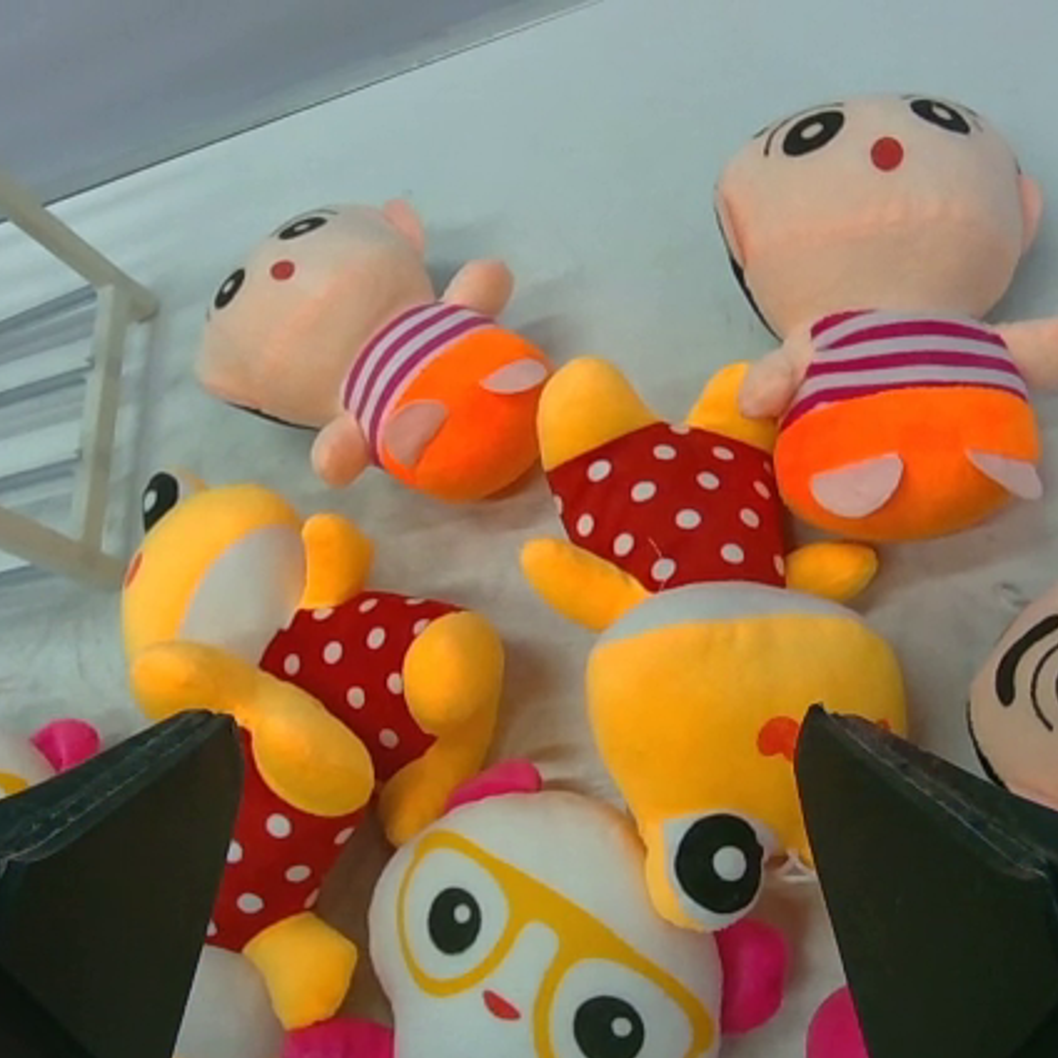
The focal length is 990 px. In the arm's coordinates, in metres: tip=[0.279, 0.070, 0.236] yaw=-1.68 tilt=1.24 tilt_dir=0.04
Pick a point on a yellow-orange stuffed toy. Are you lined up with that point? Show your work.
Yellow-orange stuffed toy: pixel (727, 630)
Spot straight below the gripper: (719, 830)
Gap right in the image ≈ 0.008 m
Gap up in the image ≈ 0.057 m
Image right, in the arm's axes = (cos(yaw), sin(yaw)) = (cos(-1.68), sin(-1.68)) = (-0.109, -0.994)
Image up, in the arm's axes = (-sin(yaw), cos(yaw)) = (0.994, -0.109)
Move = gap right × image right + gap up × image up = 0.008 × (-0.109, -0.994) + 0.057 × (0.994, -0.109) = (0.056, -0.014) m
Target = tip + move = (0.279, 0.070) + (0.056, -0.014) = (0.335, 0.056) m
Length of the move = √(0.056² + (-0.014)²) = 0.058 m
Lined up (within 0.02 m)? 0.058 ≥ 0.02, so no
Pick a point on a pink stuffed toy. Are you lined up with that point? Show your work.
Pink stuffed toy: pixel (560, 1016)
Spot straight below the gripper: (719, 830)
Gap right in the image ≈ -0.049 m
Gap up in the image ≈ -0.052 m
Image right, in the arm's axes = (cos(yaw), sin(yaw)) = (cos(-1.68), sin(-1.68)) = (-0.109, -0.994)
Image up, in the arm's axes = (-sin(yaw), cos(yaw)) = (0.994, -0.109)
Move = gap right × image right + gap up × image up = -0.049 × (-0.109, -0.994) + (-0.052) × (0.994, -0.109) = (-0.046, 0.054) m
Target = tip + move = (0.279, 0.070) + (-0.046, 0.054) = (0.233, 0.124) m
Length of the move = √((-0.046)² + 0.054²) = 0.071 m
Lined up (within 0.02 m)? 0.071 ≥ 0.02, so no
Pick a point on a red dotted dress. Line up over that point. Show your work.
Red dotted dress: pixel (669, 500)
Spot straight below the gripper: (719, 830)
Gap right in the image ≈ -0.014 m
Gap up in the image ≈ 0.115 m
Image right, in the arm's axes = (cos(yaw), sin(yaw)) = (cos(-1.68), sin(-1.68)) = (-0.109, -0.994)
Image up, in the arm's axes = (-sin(yaw), cos(yaw)) = (0.994, -0.109)
Move = gap right × image right + gap up × image up = -0.014 × (-0.109, -0.994) + 0.115 × (0.994, -0.109) = (0.116, 0.001) m
Target = tip + move = (0.279, 0.070) + (0.116, 0.001) = (0.395, 0.071) m
Length of the move = √(0.116² + 0.001²) = 0.116 m
Lined up to begin with (within 0.02 m)? 0.116 ≥ 0.02, so no
